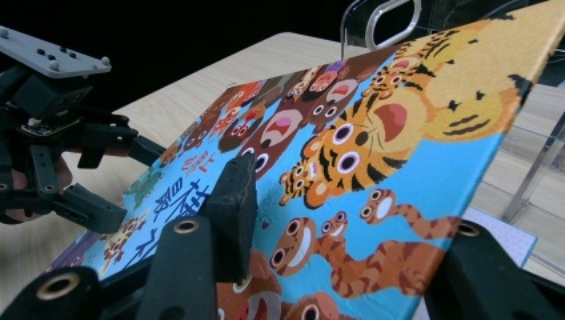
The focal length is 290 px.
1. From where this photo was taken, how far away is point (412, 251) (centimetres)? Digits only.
6.1
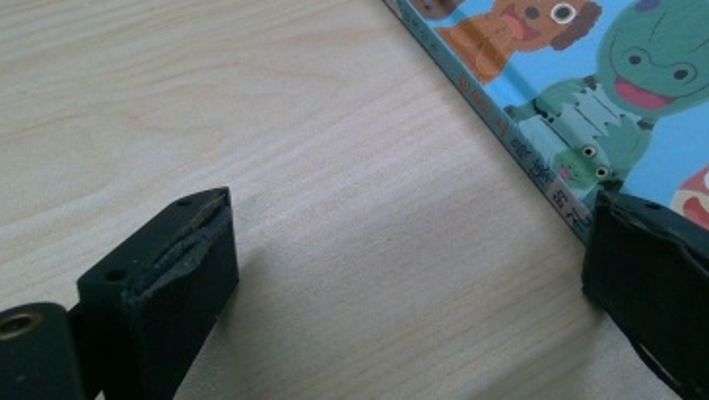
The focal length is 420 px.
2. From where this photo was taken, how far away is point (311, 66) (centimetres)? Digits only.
13.2
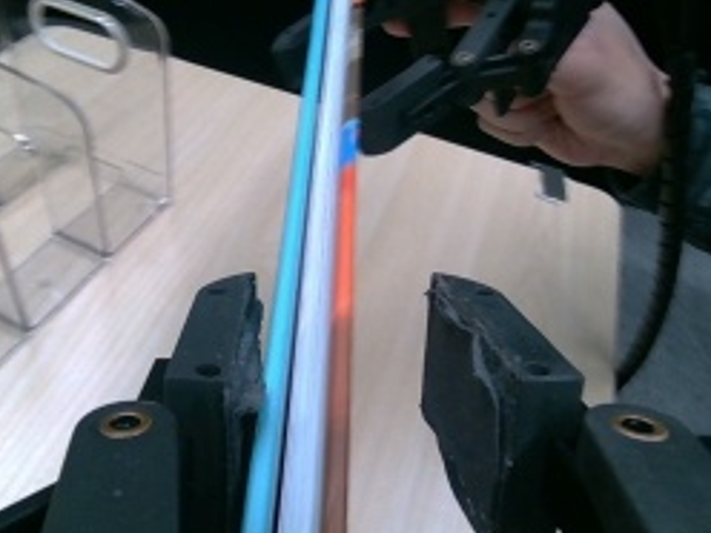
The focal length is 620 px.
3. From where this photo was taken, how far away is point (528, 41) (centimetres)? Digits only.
24.0
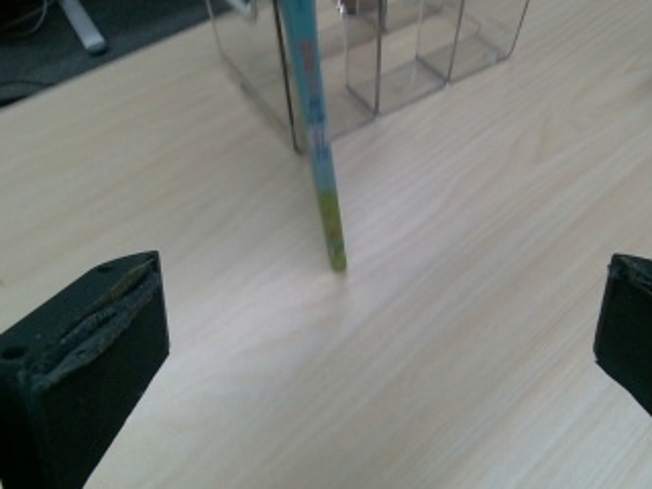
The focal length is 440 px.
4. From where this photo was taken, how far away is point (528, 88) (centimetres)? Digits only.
39.4
